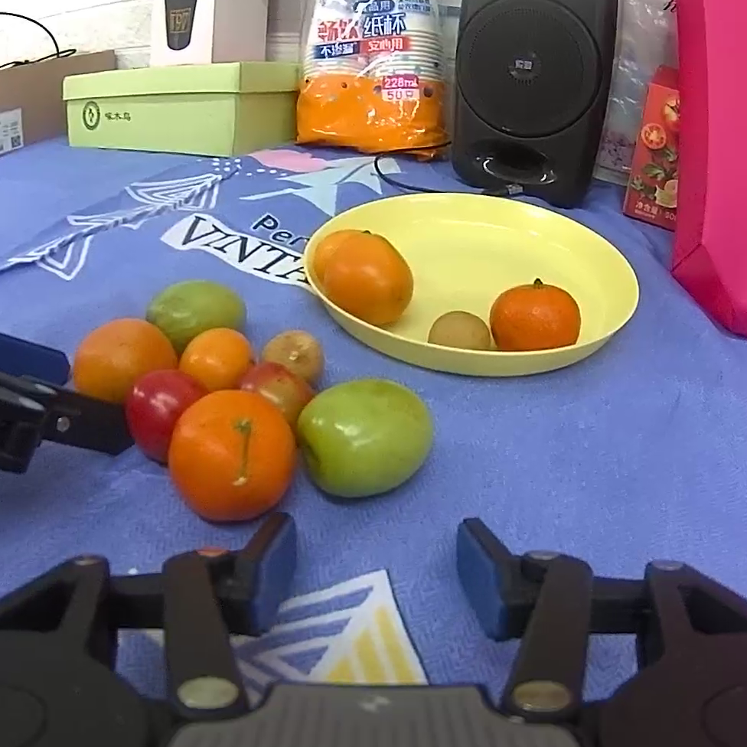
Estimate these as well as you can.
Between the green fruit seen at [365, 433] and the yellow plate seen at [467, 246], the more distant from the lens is the yellow plate.
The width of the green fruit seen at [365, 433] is 4.3 cm.
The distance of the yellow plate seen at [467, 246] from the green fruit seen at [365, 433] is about 21.4 cm.
